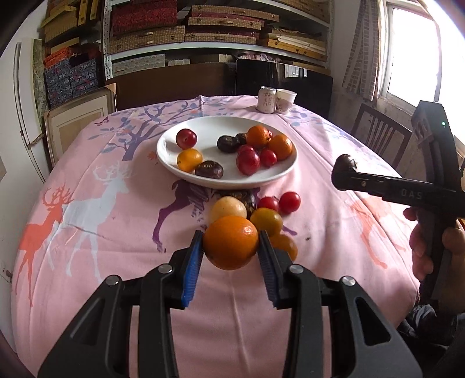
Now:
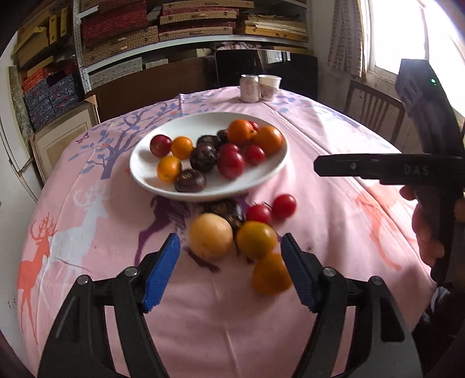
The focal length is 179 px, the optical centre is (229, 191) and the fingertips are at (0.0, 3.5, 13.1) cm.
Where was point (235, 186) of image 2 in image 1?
[250, 180]
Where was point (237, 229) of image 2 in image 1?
[250, 213]
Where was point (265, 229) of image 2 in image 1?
[275, 215]
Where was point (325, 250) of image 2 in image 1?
[322, 242]
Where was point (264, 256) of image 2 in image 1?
[273, 235]
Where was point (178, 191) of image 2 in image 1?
[201, 176]
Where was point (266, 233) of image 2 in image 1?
[275, 218]
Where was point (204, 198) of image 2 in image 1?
[223, 186]
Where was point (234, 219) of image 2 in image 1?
[249, 205]
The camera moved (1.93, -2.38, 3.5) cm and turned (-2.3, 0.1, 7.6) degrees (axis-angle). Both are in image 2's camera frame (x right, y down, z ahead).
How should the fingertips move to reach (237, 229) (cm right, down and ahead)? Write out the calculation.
Same point in image 1: (250, 213)
Lens distortion: small
Corrected for the turn = (250, 213) rotated by (2.3, -0.1, -7.6) degrees = (252, 203)
Parallax in y = 203 - 229 = -26 px
Pixels from centre = 203 - 191 = 12 px
Depth = (focal length × move down - pixels from centre × move ahead) / parallax = (179 × (-2.38) - 12 × 3.5) / (-26) = (-426.02 - 42) / (-26) = -468.02 / (-26) = 18.0 cm
Right of the camera = (x - centre x) × depth / focal length = (237 - 229) × 18.0 / 179 = 0.8 cm
Down from the camera = (y - centre y) × depth / focal length = (229 - 191) × 18.0 / 179 = 3.8 cm
From the fingertips = (right, down, depth) - fingertips = (0.8, 3.8, 18.0) - (0.0, 3.5, 13.1) = (0.8, 0.3, 4.9) cm
Between the fingers? no
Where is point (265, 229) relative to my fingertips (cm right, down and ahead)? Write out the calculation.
Same point in image 1: (275, 215)
Lens distortion: small
Corrected for the turn = (275, 215) rotated by (2.3, -0.1, -7.6) degrees = (277, 201)
Parallax in y = 201 - 229 = -28 px
Pixels from centre = 201 - 191 = 10 px
Depth = (focal length × move down - pixels from centre × move ahead) / parallax = (179 × (-2.38) - 10 × 3.5) / (-28) = (-426.02 - 35) / (-28) = -461.02 / (-28) = 16.5 cm
Right of the camera = (x - centre x) × depth / focal length = (265 - 229) × 16.5 / 179 = 3.3 cm
Down from the camera = (y - centre y) × depth / focal length = (229 - 191) × 16.5 / 179 = 3.5 cm
From the fingertips = (right, down, depth) - fingertips = (3.3, 3.5, 16.5) - (0.0, 3.5, 13.1) = (3.3, 0.0, 3.4) cm
Between the fingers? no
